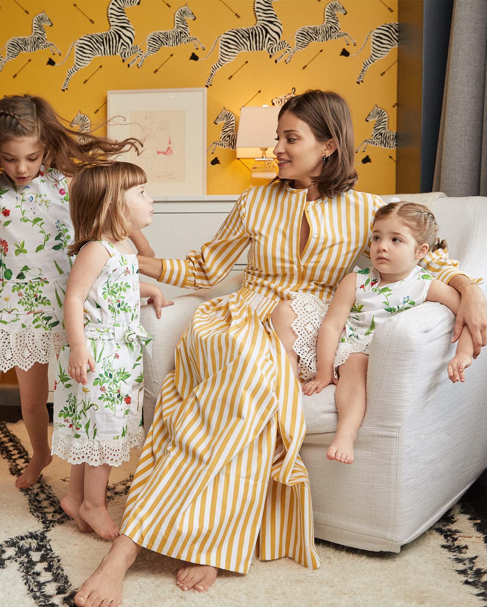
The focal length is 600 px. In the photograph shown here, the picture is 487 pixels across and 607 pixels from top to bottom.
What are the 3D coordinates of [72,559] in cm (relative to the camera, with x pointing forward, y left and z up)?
(125, 36, -54)

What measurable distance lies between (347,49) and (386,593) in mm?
2606

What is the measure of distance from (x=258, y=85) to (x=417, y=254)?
76.0 inches

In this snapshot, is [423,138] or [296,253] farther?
[423,138]

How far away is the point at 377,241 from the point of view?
1.42 metres

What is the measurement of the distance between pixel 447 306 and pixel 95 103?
246 centimetres

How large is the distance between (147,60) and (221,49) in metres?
0.39

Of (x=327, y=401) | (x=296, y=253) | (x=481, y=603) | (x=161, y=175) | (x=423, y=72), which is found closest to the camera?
(x=481, y=603)

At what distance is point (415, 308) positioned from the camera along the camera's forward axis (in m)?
1.26

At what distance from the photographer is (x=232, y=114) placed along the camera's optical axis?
3068 millimetres

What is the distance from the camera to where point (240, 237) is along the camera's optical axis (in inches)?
66.4

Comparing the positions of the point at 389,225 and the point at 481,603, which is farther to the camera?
the point at 389,225

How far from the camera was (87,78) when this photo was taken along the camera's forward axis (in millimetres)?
3152

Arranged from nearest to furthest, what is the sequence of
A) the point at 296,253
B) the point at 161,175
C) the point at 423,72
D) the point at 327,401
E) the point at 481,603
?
1. the point at 481,603
2. the point at 327,401
3. the point at 296,253
4. the point at 423,72
5. the point at 161,175

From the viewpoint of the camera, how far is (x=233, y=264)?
5.74ft

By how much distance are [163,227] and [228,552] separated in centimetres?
143

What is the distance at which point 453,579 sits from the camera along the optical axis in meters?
1.18

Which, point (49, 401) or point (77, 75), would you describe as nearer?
point (49, 401)

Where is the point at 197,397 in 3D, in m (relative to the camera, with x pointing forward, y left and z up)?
(1.29, 0.10, -0.20)

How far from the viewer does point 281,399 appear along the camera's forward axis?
48.7 inches

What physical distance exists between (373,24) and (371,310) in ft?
6.94

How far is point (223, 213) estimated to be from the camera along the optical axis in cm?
233

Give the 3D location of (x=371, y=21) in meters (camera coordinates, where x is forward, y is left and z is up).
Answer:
(2.95, -0.64, 1.40)
